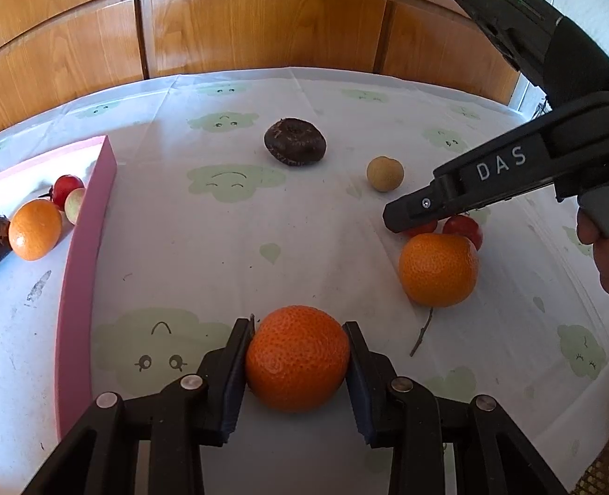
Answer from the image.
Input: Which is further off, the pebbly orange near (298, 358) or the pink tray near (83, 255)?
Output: the pink tray
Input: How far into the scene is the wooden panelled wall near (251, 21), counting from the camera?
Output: approx. 32.6 cm
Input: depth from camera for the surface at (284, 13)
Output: approx. 32.6 cm
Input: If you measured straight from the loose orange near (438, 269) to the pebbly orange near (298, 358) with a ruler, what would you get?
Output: approx. 7.6 cm
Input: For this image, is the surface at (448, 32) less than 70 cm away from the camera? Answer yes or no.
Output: yes
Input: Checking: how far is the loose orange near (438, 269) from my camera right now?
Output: approx. 12.1 cm
